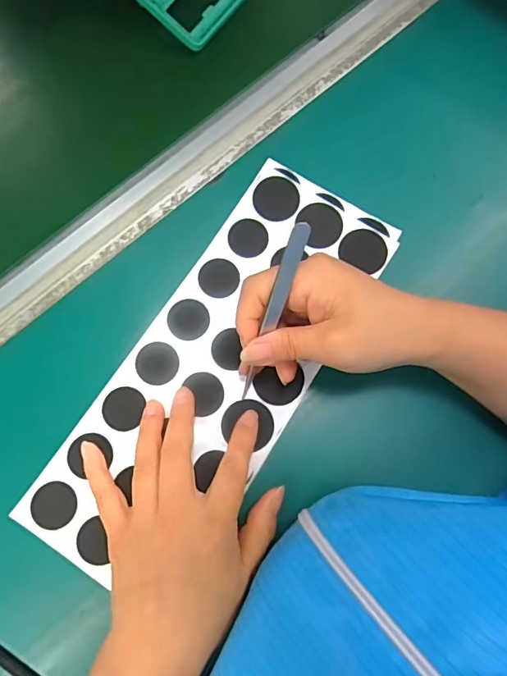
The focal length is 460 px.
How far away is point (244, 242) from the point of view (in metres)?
0.339

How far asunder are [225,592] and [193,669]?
0.133 feet

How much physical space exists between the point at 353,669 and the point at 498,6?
50.5 centimetres

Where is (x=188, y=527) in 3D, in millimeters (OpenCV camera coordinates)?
(-37, 106, 258)

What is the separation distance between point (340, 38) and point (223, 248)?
0.208m

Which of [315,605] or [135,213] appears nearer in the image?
[315,605]

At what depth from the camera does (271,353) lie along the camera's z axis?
26.7cm

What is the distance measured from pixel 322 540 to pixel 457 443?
131 millimetres

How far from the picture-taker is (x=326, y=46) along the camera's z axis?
0.379 m

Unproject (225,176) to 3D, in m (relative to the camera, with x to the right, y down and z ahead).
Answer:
(-0.022, -0.124, 0.353)

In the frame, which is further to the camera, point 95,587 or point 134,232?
point 134,232

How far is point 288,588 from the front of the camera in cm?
24.2

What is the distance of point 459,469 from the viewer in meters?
0.319

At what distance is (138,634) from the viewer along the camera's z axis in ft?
0.790

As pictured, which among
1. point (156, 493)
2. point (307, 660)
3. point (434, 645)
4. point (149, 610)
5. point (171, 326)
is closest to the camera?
point (434, 645)

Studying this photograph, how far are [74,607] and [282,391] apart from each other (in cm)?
18.7

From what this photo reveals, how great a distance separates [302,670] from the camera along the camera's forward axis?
0.219 meters

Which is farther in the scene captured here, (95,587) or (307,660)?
(95,587)

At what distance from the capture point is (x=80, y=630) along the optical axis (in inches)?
11.00

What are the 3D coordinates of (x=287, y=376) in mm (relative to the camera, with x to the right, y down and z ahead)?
(22, 25, 292)

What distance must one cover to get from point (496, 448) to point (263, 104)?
0.312 metres

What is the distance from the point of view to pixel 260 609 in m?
0.243

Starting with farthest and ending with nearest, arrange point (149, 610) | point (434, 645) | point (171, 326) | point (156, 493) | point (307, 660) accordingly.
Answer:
1. point (171, 326)
2. point (156, 493)
3. point (149, 610)
4. point (307, 660)
5. point (434, 645)
